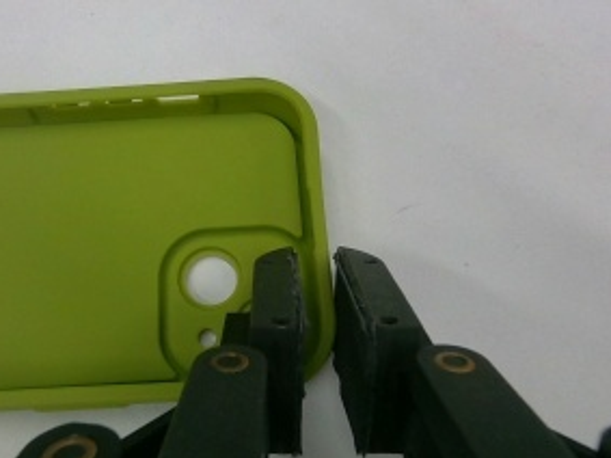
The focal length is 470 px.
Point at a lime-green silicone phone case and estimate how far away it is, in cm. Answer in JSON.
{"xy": [26, 210], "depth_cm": 10.6}
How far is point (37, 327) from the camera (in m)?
0.099
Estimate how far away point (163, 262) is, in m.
0.102
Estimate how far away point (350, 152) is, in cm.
12.7
